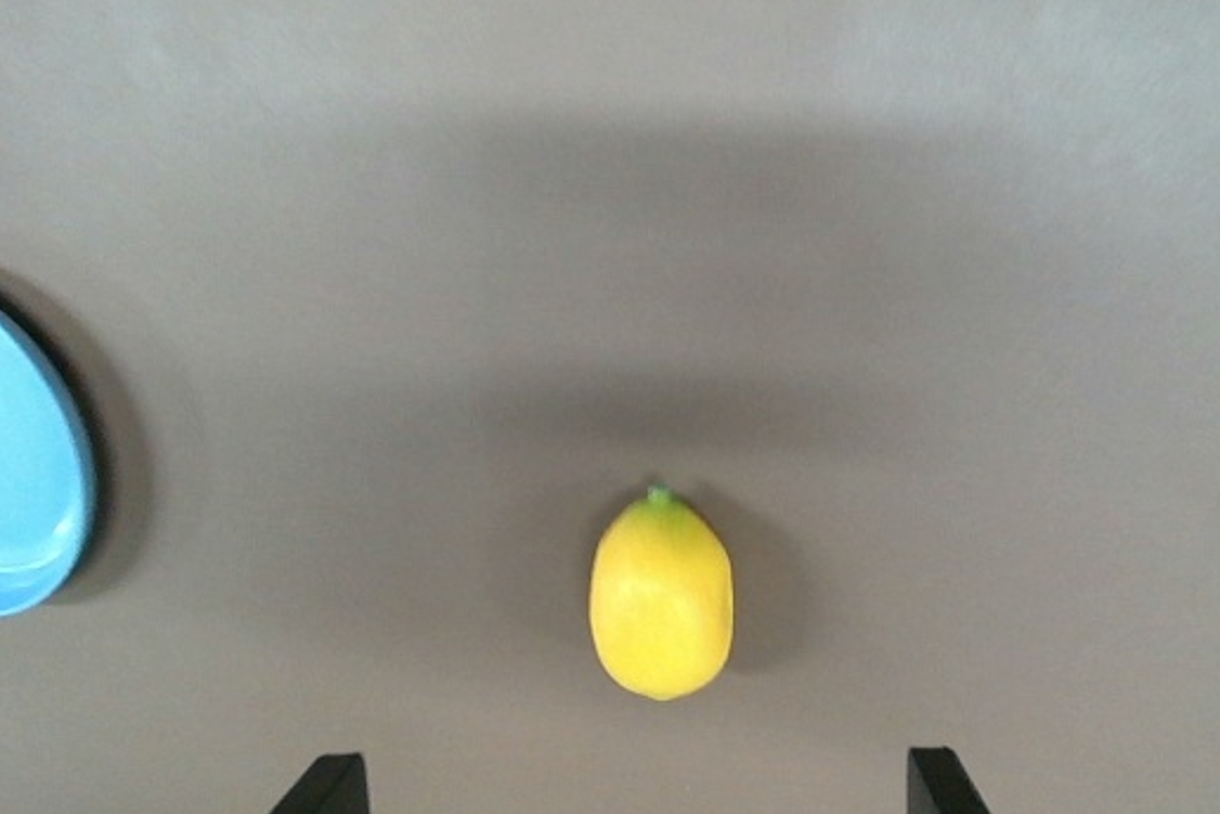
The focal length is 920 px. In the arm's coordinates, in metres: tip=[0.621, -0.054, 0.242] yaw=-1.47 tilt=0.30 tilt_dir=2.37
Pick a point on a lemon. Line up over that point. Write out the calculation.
Lemon: pixel (660, 578)
Going straight down, the gripper lands at: (802, 394)
Error right in the picture ≈ -0.051 m
Error up in the picture ≈ -0.067 m
Picture right, in the arm's axes = (cos(yaw), sin(yaw)) = (cos(-1.47), sin(-1.47)) = (0.101, -0.995)
Picture up, in the arm's axes = (-sin(yaw), cos(yaw)) = (0.995, 0.101)
Move = error right × picture right + error up × picture up = -0.051 × (0.101, -0.995) + (-0.067) × (0.995, 0.101) = (-0.072, 0.044) m
Goal = tip + move = (0.621, -0.054) + (-0.072, 0.044) = (0.549, -0.010) m
Distance to move = √((-0.072)² + 0.044²) = 0.084 m
Lined up already (within 0.02 m)? 0.084 ≥ 0.02, so no
